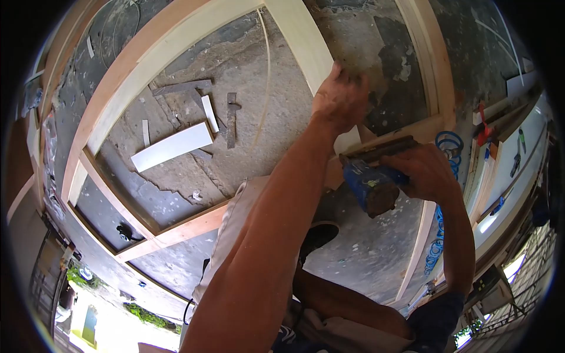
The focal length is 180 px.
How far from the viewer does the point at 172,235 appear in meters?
0.498

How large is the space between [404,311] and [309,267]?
8.512 ft

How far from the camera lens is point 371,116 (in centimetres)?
35.6

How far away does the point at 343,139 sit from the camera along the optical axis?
1.124 ft

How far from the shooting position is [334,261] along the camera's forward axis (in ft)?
2.242

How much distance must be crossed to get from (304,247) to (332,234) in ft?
0.314

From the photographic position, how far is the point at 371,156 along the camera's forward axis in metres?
0.323

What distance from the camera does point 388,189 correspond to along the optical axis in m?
0.224

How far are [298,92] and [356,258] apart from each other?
66.1cm

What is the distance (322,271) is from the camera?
729 millimetres

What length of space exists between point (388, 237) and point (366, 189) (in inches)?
20.81

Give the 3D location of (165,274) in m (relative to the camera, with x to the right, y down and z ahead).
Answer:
(-0.633, 0.471, 0.735)

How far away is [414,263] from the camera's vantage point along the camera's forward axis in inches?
31.47

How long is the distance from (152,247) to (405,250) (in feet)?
3.655

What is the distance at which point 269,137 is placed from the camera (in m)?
0.377

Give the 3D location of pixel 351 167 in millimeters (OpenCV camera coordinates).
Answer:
(113, -32, 288)

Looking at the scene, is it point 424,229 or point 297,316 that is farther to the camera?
point 424,229

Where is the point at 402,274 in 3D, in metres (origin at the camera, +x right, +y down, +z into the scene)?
(0.775, 0.572, 0.905)

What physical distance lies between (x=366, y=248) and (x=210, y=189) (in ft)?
1.999

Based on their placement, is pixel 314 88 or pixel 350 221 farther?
pixel 350 221
